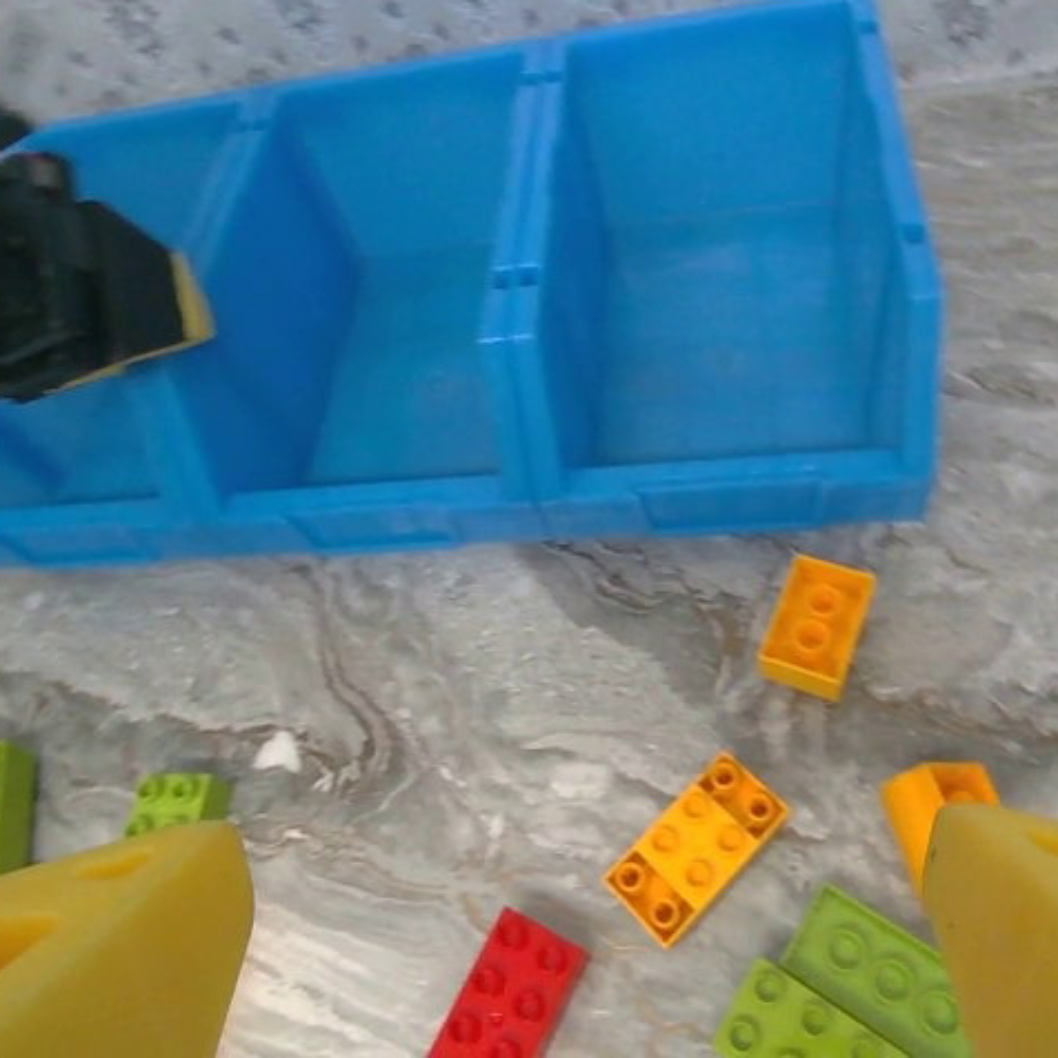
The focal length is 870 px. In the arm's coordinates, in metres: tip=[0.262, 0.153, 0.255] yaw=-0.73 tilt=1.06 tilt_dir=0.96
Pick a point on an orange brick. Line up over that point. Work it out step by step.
Orange brick: at (819, 625)
Where the gripper would land: (737, 1027)
Error right in the picture ≈ 0.046 m
Error up in the picture ≈ 0.133 m
Picture right, in the arm's axes = (cos(yaw), sin(yaw)) = (cos(-0.73), sin(-0.73)) = (0.745, -0.667)
Picture up, in the arm's axes = (-sin(yaw), cos(yaw)) = (0.667, 0.745)
Move = error right × picture right + error up × picture up = 0.046 × (0.745, -0.667) + 0.133 × (0.667, 0.745) = (0.123, 0.068) m
Target = tip + move = (0.262, 0.153) + (0.123, 0.068) = (0.385, 0.221) m
Distance to move = √(0.123² + 0.068²) = 0.141 m
Lined up to begin with (within 0.02 m)? 0.141 ≥ 0.02, so no
